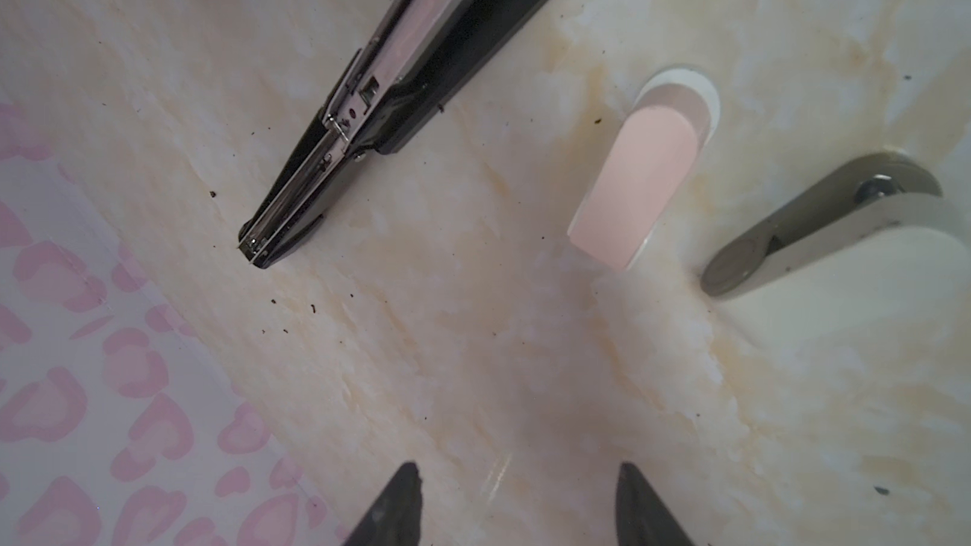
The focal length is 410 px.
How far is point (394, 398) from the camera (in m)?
0.325
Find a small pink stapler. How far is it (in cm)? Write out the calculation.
Location: (635, 181)
Edges: (612, 145), (679, 185)
Size in the image = √((679 - 612)² + (185 - 145)²) = 78 px
Physical size ≈ 2.1 cm
Distance = focal length × physical size / size in the image = 410 × 2.1 / 78 = 11.0 cm
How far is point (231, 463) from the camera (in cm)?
50.1
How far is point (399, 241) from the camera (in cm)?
23.4
